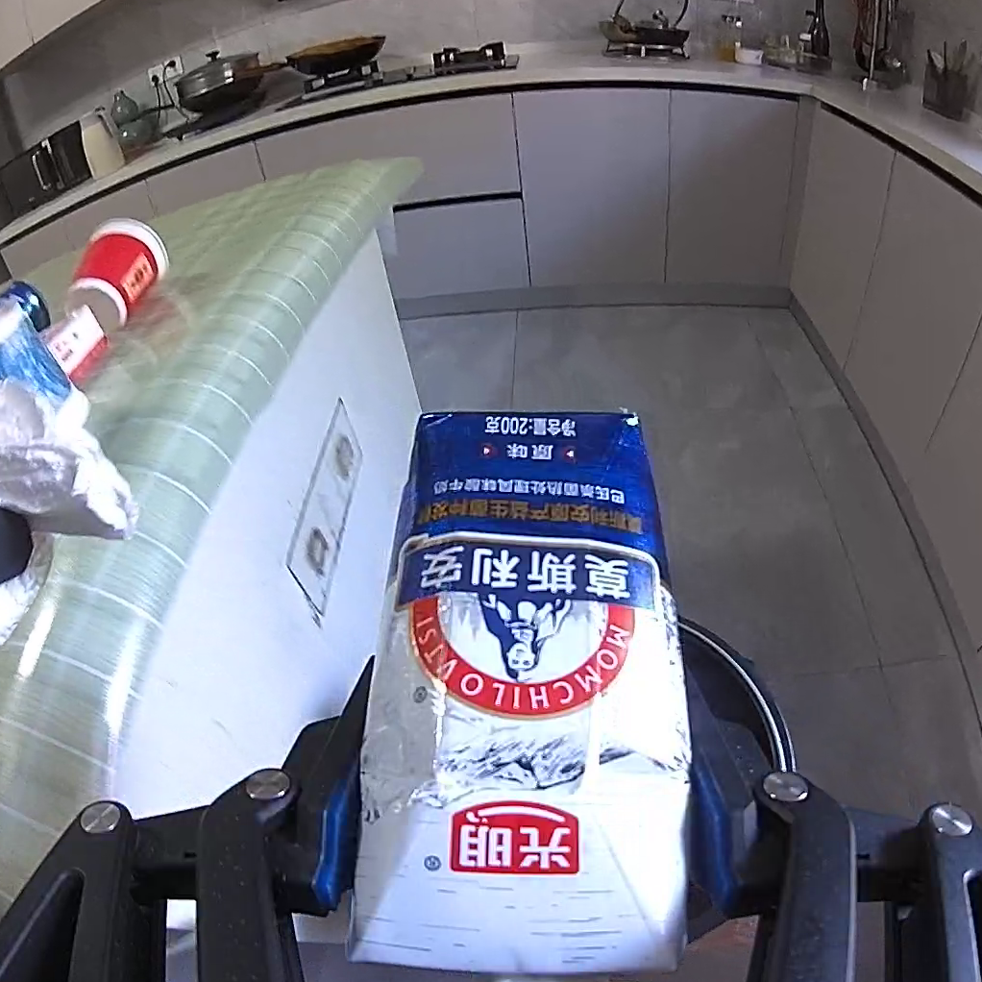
How wide does the hand have to open to take the milk carton (cm)? Round it. -> 5 centimeters
